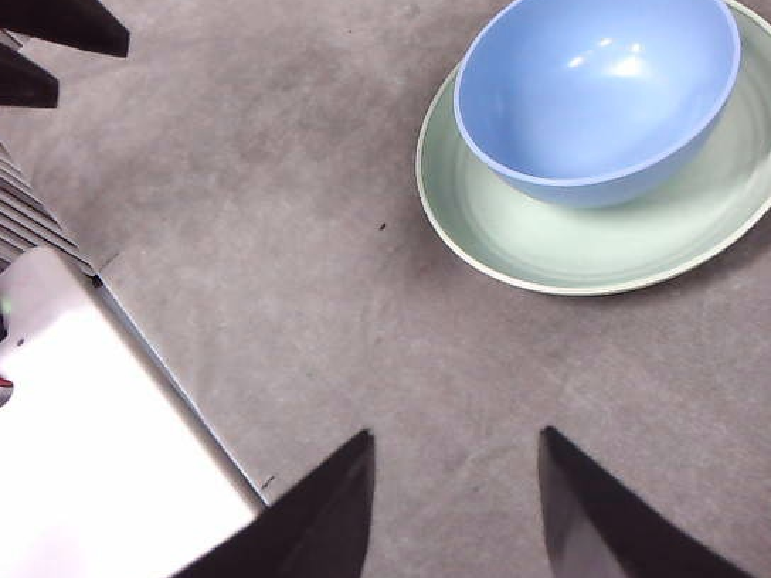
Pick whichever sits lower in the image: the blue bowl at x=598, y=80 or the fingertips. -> In the image, the fingertips appear lower than the blue bowl at x=598, y=80.
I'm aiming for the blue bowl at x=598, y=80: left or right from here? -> My answer: right.
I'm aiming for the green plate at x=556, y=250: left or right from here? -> My answer: right.
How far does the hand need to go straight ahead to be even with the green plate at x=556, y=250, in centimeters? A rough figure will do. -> I'd say 22 cm.
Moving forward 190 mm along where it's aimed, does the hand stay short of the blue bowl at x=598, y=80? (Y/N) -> Y.
